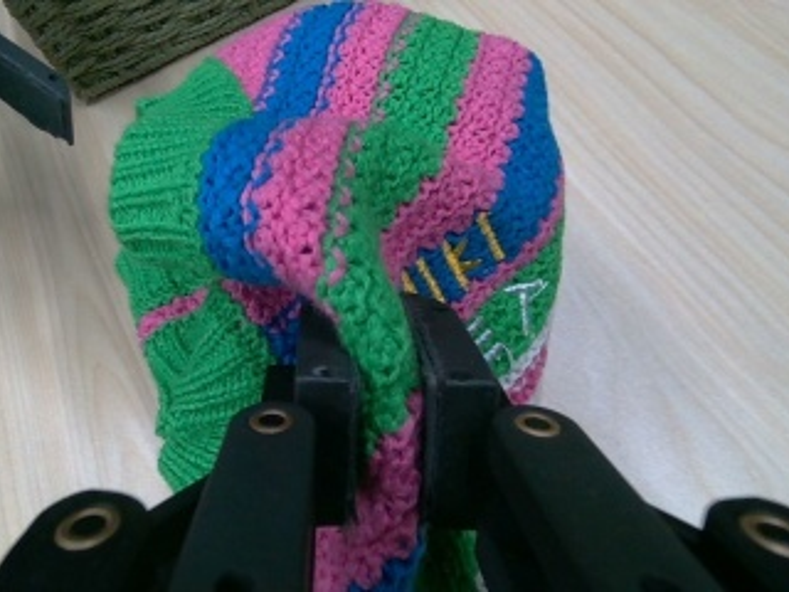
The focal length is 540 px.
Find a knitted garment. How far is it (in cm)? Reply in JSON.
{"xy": [378, 223], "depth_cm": 9.5}
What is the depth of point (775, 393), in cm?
18.3
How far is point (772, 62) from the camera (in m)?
0.238
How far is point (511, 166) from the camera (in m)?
0.104
